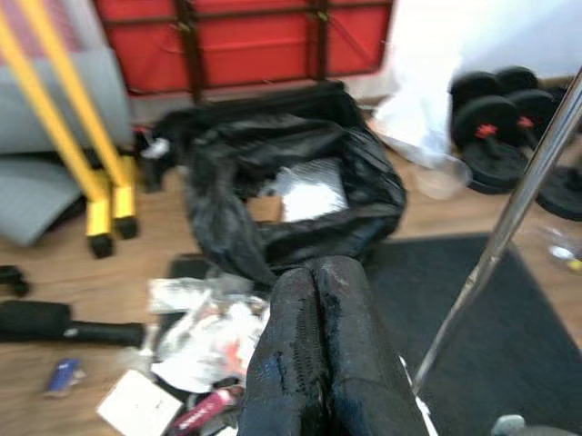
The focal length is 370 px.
Query: The black bag @ (x=243, y=140) width in m?
Result: 0.489 m
